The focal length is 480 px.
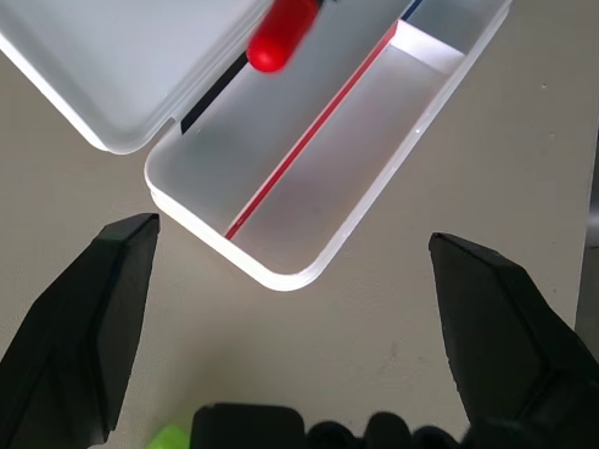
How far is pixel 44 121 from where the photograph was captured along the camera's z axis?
21.6cm

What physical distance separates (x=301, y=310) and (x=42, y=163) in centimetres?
13.3

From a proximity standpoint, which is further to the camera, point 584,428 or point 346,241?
point 346,241

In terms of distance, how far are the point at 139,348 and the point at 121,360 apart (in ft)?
0.344

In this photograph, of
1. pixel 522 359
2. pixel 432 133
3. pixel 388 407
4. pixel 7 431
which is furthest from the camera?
pixel 432 133

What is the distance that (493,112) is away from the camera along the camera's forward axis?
0.763 feet

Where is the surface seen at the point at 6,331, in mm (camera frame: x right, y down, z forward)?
(-118, 43, 187)

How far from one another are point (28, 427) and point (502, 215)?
0.651ft

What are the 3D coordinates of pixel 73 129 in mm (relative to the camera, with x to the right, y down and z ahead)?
(-104, -44, 216)

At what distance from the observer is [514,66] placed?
0.242 metres

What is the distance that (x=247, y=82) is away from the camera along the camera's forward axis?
0.225 meters

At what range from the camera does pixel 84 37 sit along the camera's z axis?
16.5 centimetres

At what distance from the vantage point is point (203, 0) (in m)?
0.203

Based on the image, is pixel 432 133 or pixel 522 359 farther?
pixel 432 133

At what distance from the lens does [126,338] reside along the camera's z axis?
9.3 centimetres

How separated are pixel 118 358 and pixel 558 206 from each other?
0.198m

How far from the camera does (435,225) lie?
21.2 cm

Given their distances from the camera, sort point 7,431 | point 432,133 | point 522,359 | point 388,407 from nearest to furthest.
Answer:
point 7,431 → point 522,359 → point 388,407 → point 432,133

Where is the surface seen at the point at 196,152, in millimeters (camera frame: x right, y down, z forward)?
(-46, -32, 212)

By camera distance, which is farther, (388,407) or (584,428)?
(388,407)

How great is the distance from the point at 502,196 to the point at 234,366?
136 mm

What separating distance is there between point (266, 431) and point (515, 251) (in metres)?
0.176

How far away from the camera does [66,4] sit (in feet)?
0.510
